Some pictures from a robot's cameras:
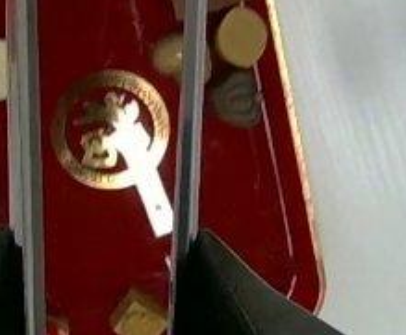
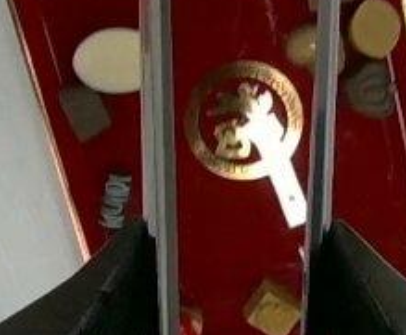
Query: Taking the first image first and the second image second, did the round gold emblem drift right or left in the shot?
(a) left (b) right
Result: b
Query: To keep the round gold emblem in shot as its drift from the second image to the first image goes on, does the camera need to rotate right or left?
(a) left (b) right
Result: a
